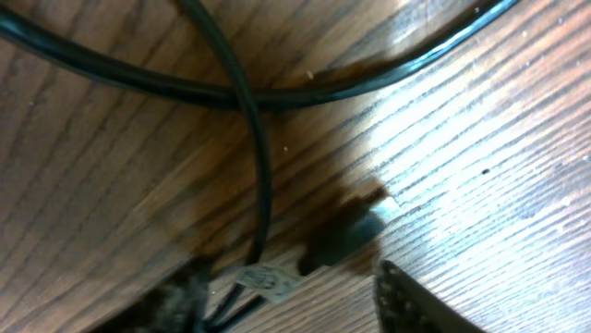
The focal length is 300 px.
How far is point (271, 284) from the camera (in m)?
0.100
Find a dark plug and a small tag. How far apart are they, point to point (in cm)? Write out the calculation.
Dark plug: at (343, 237), depth: about 9.0 cm
Small tag: at (263, 278), depth: about 9.8 cm
Offset across the image: about 2.9 cm
Depth offset = 9.8 - 9.0 = 0.8 cm
Total distance = sqrt(offset across the image^2 + depth offset^2) = sqrt(2.9^2 + 0.8^2) = 3.0 cm
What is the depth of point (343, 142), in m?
0.078
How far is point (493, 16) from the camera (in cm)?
6.5
